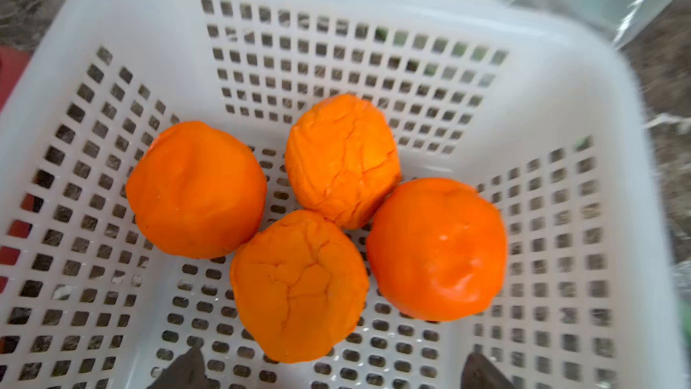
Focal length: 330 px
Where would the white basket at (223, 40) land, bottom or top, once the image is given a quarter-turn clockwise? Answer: top
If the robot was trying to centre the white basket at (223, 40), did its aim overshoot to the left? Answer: no
